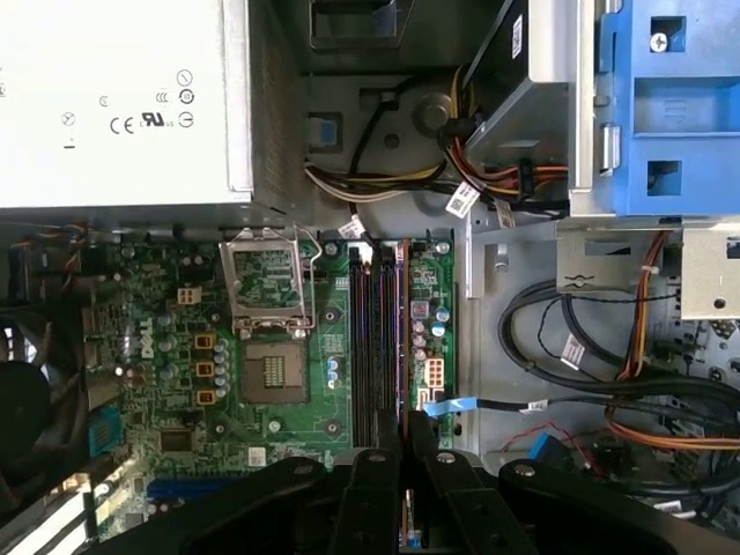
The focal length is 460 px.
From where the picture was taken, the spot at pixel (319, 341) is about 11.8 inches away.
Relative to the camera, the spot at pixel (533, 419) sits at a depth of 12.4 inches.
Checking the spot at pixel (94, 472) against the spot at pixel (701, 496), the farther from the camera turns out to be the spot at pixel (94, 472).
